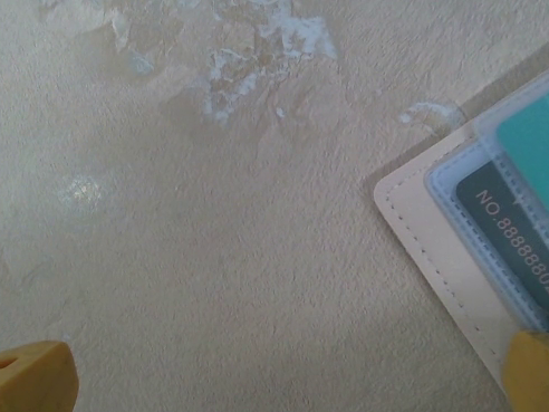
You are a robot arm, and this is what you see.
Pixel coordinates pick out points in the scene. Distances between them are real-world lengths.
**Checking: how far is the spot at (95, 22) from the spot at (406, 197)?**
4.6 inches.

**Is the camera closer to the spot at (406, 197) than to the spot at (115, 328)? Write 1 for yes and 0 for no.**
1

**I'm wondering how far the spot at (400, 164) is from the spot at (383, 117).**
0.5 inches.

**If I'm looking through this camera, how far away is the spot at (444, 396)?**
3.9 inches.

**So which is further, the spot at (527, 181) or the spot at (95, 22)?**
The spot at (95, 22).

